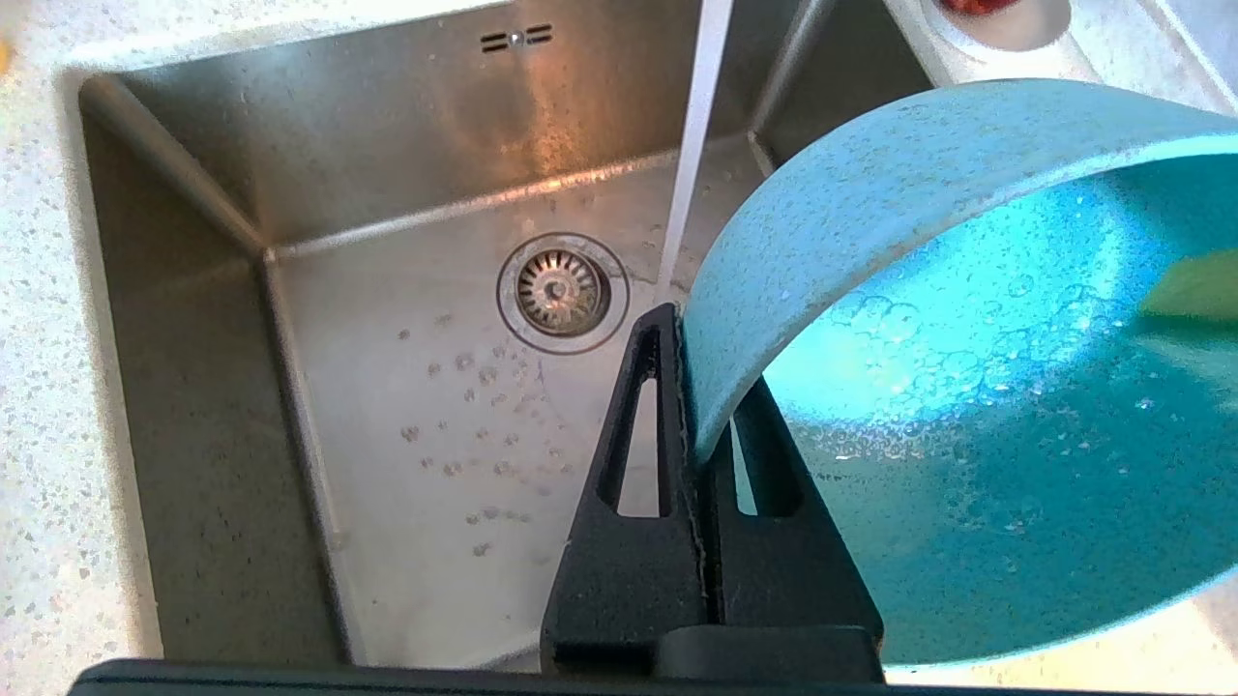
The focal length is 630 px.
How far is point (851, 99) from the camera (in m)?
0.489
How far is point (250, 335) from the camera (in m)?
0.468
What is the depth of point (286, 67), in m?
0.387
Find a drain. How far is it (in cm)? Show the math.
Location: (561, 276)
Opposite edges: (497, 293), (628, 293)
Size in pixels = 628 - 497 = 131 px
True size ≈ 11.5 cm
Depth = focal length · true size / size in pixels = 630 · 11.5 / 131 = 55.3 cm
